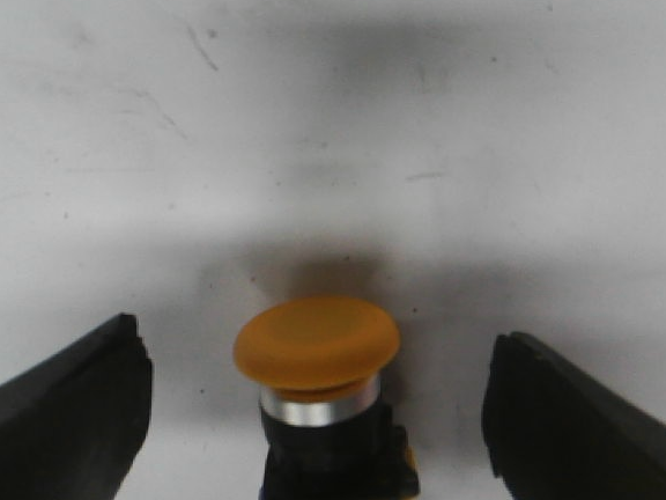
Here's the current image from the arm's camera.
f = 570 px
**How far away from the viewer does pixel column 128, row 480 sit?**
Around 0.159 metres

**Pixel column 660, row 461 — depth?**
Around 0.070 metres

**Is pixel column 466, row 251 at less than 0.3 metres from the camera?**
Yep

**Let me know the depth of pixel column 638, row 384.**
Around 0.158 metres

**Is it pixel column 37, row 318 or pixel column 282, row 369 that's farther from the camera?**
Pixel column 37, row 318

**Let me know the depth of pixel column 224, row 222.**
Around 0.146 metres

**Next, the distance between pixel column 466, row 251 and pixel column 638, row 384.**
Around 0.061 metres

